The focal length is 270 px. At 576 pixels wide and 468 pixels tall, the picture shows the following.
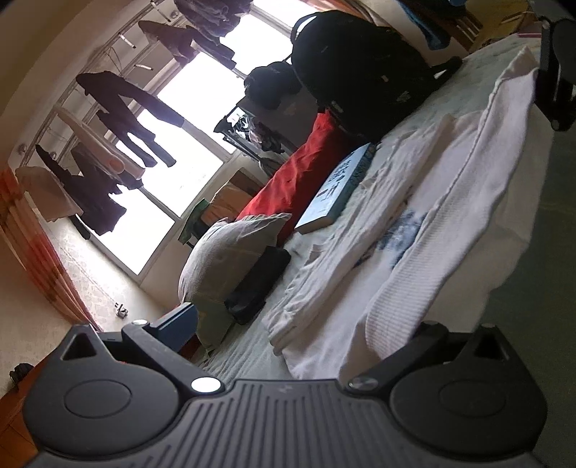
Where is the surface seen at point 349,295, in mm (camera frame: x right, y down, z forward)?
(75, 62, 305)

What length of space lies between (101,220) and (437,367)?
7.678 feet

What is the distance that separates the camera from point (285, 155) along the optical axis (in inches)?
82.20

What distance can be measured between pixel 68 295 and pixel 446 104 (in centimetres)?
204.0

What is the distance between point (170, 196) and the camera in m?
2.516

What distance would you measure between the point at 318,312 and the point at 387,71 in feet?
2.198

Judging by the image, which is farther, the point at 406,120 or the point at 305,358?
the point at 406,120

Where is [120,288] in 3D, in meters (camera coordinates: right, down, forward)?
(-1.573, 0.439, 2.178)

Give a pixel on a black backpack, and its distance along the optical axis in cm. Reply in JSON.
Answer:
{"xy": [356, 68], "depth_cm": 62.6}

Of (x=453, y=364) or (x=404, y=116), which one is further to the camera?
(x=404, y=116)

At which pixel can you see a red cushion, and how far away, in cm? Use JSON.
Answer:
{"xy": [299, 173], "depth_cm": 91.2}

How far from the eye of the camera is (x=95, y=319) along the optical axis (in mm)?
1580

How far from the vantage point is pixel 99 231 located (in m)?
1.875

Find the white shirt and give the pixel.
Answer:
(446, 223)

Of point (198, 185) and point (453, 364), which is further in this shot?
point (198, 185)

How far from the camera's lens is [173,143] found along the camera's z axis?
2.456 meters

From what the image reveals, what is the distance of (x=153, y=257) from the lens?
2.499 metres

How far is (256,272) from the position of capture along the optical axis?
2.239 feet

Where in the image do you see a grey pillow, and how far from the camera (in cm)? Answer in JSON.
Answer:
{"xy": [230, 252], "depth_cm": 75.6}

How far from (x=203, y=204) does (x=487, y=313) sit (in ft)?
6.532

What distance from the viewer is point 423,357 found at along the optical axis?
0.071 meters

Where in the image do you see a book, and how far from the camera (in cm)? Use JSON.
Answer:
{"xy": [335, 187], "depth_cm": 65.3}
